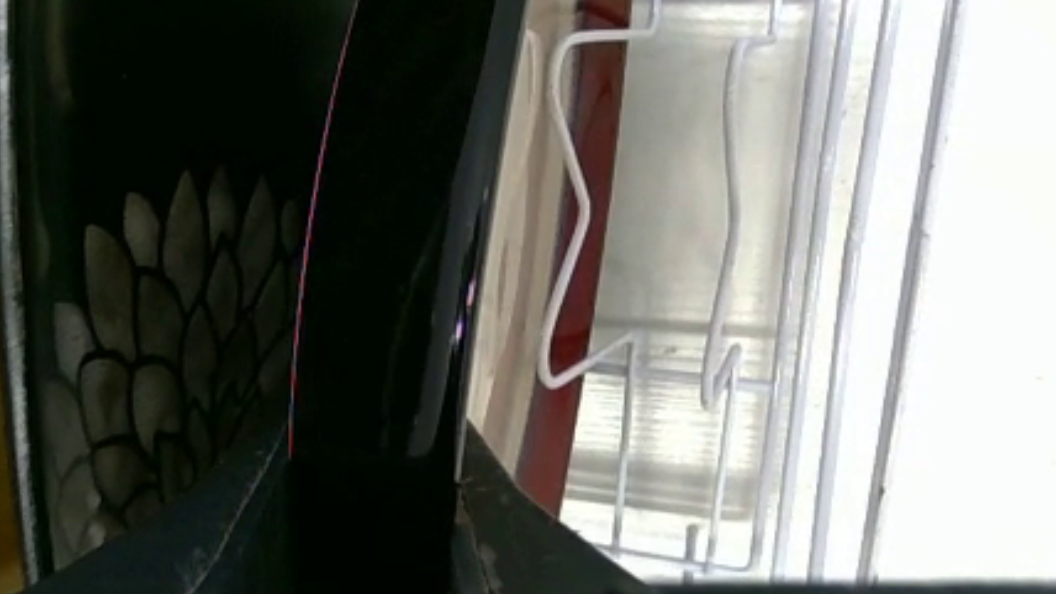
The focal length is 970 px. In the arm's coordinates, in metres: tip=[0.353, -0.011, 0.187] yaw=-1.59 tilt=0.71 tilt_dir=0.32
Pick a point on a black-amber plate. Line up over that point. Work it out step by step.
Black-amber plate: at (442, 225)
Spot straight below the gripper: (541, 259)
Gap right in the image ≈ 0.019 m (measured parallel to the ground, though from here the point appears left of the landing spot)
Gap up in the image ≈ 0.036 m
Image right, in the arm's axes = (cos(yaw), sin(yaw)) = (cos(-1.59), sin(-1.59)) = (-0.019, -1.000)
Image up, in the arm's axes = (-sin(yaw), cos(yaw)) = (1.000, -0.019)
Move = gap right × image right + gap up × image up = 0.019 × (-0.019, -1.000) + 0.036 × (1.000, -0.019) = (0.036, -0.020) m
Goal = tip + move = (0.353, -0.011) + (0.036, -0.020) = (0.389, -0.031) m
Length of the move = √(0.036² + (-0.020)²) = 0.041 m
Lined up before the move (within 0.02 m)? 0.041 ≥ 0.02, so no
